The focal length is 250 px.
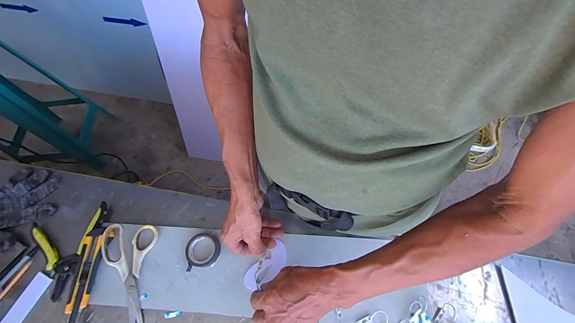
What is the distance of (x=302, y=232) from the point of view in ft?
1.628

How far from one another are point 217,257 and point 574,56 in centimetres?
49.1

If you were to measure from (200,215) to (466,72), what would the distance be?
18.66 inches

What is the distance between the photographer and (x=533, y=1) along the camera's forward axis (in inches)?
5.25

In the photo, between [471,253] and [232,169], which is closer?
[471,253]

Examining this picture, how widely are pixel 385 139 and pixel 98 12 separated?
1460 mm

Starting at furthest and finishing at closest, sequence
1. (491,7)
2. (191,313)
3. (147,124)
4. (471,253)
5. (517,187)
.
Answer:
(147,124) → (191,313) → (471,253) → (517,187) → (491,7)

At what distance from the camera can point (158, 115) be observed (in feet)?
5.063

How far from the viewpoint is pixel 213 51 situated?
1.195 ft

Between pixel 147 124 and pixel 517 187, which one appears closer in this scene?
pixel 517 187

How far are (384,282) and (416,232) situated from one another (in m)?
0.076

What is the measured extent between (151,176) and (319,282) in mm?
1265

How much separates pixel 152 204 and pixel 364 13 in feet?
1.672

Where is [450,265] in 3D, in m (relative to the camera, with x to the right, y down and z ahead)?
(0.186, 0.119, 0.285)

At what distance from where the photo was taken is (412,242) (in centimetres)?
30.9

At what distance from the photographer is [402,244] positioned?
1.041 ft

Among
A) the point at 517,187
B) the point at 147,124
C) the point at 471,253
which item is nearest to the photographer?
the point at 517,187

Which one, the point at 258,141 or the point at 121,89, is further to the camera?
the point at 121,89

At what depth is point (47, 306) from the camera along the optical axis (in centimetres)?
43.0

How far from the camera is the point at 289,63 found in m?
0.261

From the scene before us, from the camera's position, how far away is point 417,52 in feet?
0.571

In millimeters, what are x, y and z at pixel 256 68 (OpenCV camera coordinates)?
(-36, -111, 297)

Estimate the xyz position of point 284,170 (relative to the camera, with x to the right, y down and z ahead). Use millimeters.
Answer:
(-4, 11, 314)
